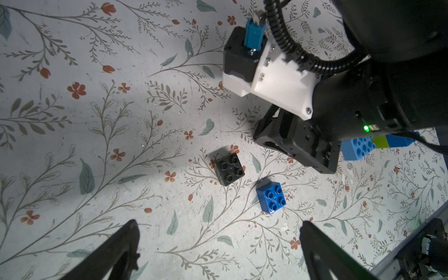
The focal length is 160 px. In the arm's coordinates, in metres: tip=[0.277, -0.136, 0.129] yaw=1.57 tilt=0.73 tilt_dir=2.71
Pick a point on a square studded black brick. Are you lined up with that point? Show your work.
Square studded black brick: pixel (229, 166)
Spot straight below the gripper: (192, 199)
Offset right in the image ≈ 0.043 m
Offset up in the image ≈ 0.038 m
Image right, in the arm's axes = (cos(yaw), sin(yaw)) = (cos(1.57), sin(1.57)) = (0.001, 1.000)
Image up, in the arm's axes = (-sin(yaw), cos(yaw)) = (-1.000, 0.001)
Move = offset right * image right + offset up * image up = 0.043 * (0.001, 1.000) + 0.038 * (-1.000, 0.001) = (-0.038, 0.043) m
Target = tip + move = (0.277, -0.136) + (-0.038, 0.043) = (0.239, -0.093) m
Distance to move = sqrt((-0.038)^2 + 0.043^2) = 0.057 m
Lined up (within 0.02 m)? 0.057 >= 0.02, so no
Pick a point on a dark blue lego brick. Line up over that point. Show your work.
Dark blue lego brick: pixel (269, 193)
Spot straight below the gripper: (192, 199)
Offset right in the image ≈ 0.103 m
Offset up in the image ≈ 0.004 m
Image right, in the arm's axes = (cos(yaw), sin(yaw)) = (cos(1.57), sin(1.57)) = (0.001, 1.000)
Image up, in the arm's axes = (-sin(yaw), cos(yaw)) = (-1.000, 0.001)
Move = offset right * image right + offset up * image up = 0.103 * (0.001, 1.000) + 0.004 * (-1.000, 0.001) = (-0.004, 0.103) m
Target = tip + move = (0.277, -0.136) + (-0.004, 0.103) = (0.273, -0.033) m
Distance to move = sqrt((-0.004)^2 + 0.103^2) = 0.103 m
Already lined up (within 0.02 m)? 0.103 >= 0.02, so no
